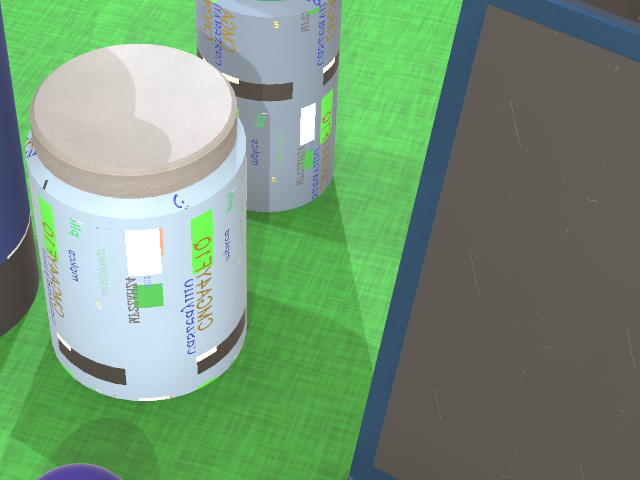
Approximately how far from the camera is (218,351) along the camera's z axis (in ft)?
2.027

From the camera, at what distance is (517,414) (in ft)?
1.750

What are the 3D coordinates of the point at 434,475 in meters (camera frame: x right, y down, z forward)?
(0.044, 0.090, 0.565)

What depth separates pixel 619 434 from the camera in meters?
0.514

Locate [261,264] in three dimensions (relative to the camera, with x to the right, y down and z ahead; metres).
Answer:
(-0.027, 0.011, 0.686)

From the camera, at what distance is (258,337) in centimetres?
65.4

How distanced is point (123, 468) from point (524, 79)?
238 mm

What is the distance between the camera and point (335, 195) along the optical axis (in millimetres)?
722

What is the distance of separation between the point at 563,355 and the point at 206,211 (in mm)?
144

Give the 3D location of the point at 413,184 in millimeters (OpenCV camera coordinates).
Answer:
(46, -27, 729)

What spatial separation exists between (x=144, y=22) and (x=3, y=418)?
28.2 centimetres

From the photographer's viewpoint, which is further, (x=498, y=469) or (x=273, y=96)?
(x=273, y=96)

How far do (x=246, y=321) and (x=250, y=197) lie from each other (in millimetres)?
78

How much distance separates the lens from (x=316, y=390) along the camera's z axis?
0.633m

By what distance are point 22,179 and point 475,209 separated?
0.213 m

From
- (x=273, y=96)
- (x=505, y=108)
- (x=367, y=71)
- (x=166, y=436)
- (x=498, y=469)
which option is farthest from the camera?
(x=367, y=71)

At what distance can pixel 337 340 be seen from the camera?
654mm

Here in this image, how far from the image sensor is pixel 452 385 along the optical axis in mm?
544

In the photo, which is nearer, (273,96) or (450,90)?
(450,90)

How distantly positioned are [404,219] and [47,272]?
0.191 meters

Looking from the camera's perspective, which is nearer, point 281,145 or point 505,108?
point 505,108

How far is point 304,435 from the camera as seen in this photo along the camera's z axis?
2.019 feet

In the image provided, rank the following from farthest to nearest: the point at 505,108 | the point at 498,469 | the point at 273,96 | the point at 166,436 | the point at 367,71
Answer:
the point at 367,71 > the point at 273,96 > the point at 166,436 > the point at 498,469 > the point at 505,108
